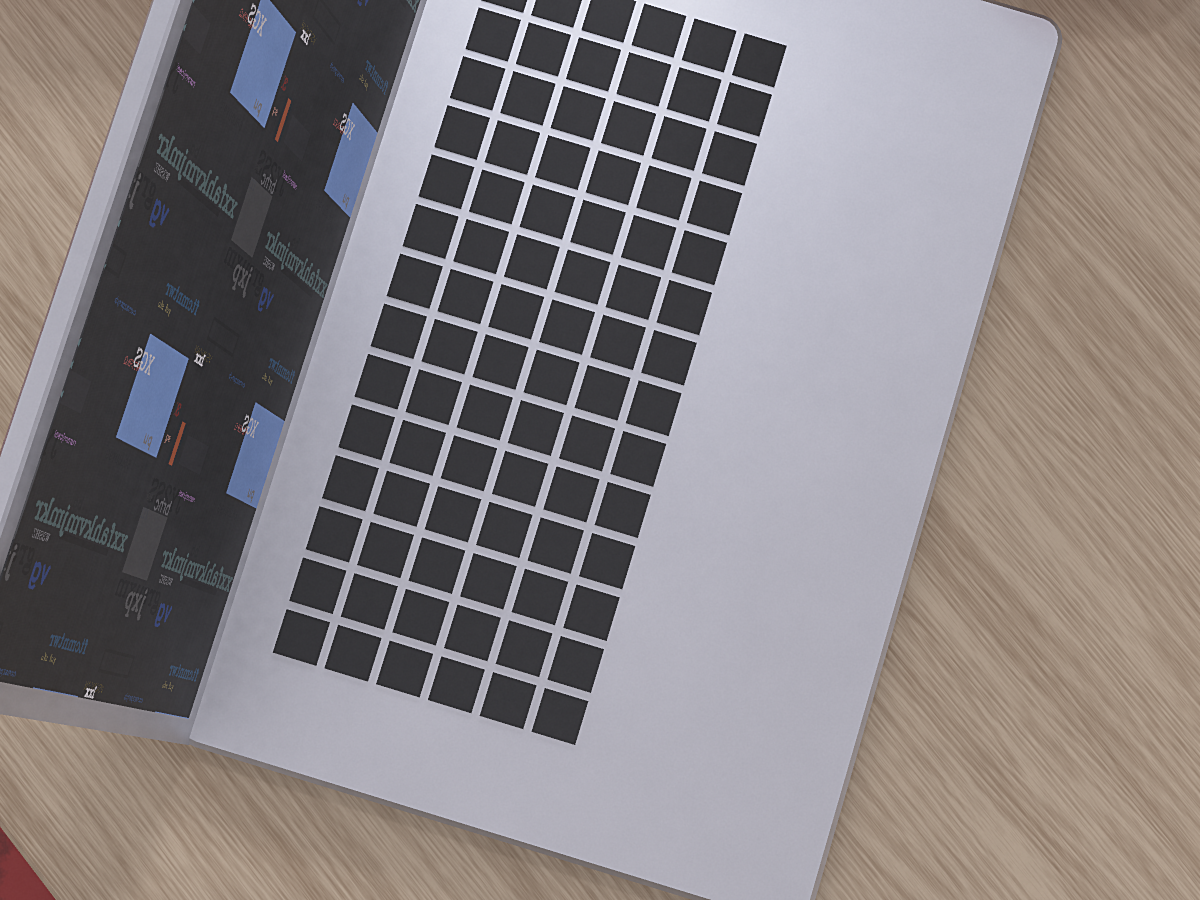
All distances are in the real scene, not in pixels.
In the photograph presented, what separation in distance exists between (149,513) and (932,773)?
0.296m

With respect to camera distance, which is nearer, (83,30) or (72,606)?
(72,606)

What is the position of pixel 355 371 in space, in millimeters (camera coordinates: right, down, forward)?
(-87, -28, 879)

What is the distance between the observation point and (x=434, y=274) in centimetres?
88.2

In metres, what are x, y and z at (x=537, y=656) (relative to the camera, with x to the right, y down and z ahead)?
(-0.022, 0.073, 0.866)

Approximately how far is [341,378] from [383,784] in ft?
0.473

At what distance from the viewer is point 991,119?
892mm

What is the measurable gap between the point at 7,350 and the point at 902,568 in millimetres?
331

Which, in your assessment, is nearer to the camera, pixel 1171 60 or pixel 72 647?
pixel 72 647

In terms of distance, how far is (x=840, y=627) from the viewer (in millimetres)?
869

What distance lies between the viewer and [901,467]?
876mm

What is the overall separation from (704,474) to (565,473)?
0.049 metres

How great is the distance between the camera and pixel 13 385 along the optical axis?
0.889m

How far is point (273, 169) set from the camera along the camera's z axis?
0.789 m

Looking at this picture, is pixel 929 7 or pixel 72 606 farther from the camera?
pixel 929 7

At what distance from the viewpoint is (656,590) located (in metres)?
0.870

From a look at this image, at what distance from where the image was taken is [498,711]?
0.864m

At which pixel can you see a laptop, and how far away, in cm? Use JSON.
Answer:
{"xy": [517, 404], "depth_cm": 87.8}
